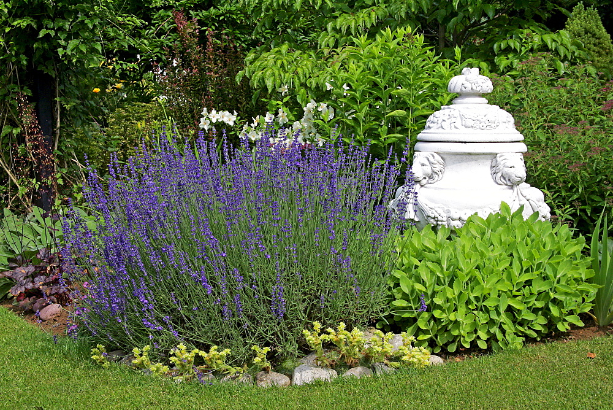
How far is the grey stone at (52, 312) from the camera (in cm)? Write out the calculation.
Endpoints: (39, 317), (61, 306)
True size: about 18.0 cm
Apparent size = sqrt((61 - 39)^2 + (317 - 306)^2) = 25 px
Focal length: about 610 px
Depth = focal length * true size / apparent size = 610 * 18.0 / 25 = 439.2 cm
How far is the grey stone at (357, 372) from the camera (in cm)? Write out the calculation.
Endpoints: (342, 375), (373, 371)
True size: about 16.7 cm
Apparent size = sqrt((373 - 342)^2 + (375 - 371)^2) = 31 px
Depth = focal length * true size / apparent size = 610 * 16.7 / 31 = 328.6 cm
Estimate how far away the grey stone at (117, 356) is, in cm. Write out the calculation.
Endpoints: (107, 358), (127, 353)
True size: about 12.0 cm
Apparent size = sqrt((127 - 107)^2 + (358 - 353)^2) = 21 px
Depth = focal length * true size / apparent size = 610 * 12.0 / 21 = 348.6 cm
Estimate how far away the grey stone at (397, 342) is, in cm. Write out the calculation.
Endpoints: (393, 334), (399, 348)
True size: about 8.6 cm
Apparent size = sqrt((399 - 393)^2 + (348 - 334)^2) = 15 px
Depth = focal length * true size / apparent size = 610 * 8.6 / 15 = 349.7 cm
